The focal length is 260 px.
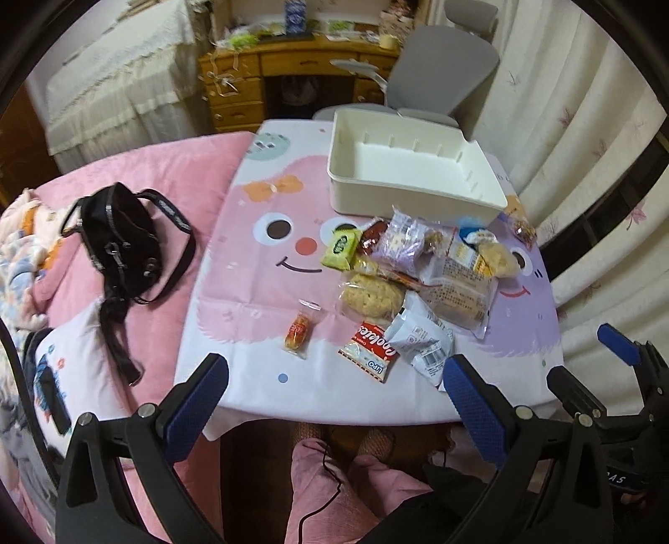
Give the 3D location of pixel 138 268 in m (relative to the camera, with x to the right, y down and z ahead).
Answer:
(-0.432, -0.035, 0.452)

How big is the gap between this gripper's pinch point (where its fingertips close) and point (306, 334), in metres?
0.217

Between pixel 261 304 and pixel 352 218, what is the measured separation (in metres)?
0.208

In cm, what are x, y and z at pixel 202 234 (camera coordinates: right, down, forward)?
(-31.6, -11.8, 56.2)

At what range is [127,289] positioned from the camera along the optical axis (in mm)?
421

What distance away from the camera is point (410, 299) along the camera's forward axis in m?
0.326

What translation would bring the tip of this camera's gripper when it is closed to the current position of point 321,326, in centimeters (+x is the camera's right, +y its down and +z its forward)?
(-1.5, 2.4, 21.7)

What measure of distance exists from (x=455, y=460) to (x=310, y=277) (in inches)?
34.19

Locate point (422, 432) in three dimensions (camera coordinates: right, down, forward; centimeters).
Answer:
(35.3, 58.8, 85.0)

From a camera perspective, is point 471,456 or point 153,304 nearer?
point 153,304

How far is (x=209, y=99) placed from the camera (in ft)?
3.457

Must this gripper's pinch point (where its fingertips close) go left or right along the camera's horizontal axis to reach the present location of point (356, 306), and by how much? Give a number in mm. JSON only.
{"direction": "right", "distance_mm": 31}

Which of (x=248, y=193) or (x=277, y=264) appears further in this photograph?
(x=248, y=193)

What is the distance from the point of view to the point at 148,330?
0.450 m

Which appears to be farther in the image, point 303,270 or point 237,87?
point 237,87

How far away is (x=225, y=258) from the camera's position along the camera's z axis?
38.8 centimetres

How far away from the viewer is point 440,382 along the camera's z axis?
0.954ft

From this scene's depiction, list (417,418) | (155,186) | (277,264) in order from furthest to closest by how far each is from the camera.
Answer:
(155,186) → (277,264) → (417,418)

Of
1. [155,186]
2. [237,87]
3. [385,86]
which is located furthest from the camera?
[237,87]

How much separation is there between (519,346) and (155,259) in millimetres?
760

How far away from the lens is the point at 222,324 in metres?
0.341

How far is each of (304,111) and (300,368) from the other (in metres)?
1.746

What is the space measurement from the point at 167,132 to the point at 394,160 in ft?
4.679

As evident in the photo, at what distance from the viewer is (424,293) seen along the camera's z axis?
0.352 meters

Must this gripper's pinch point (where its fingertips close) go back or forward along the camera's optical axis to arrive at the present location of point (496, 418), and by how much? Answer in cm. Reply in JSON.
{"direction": "back", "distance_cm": 6.6}

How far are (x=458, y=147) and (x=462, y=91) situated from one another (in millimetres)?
387

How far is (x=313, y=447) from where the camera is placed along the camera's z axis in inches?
26.96
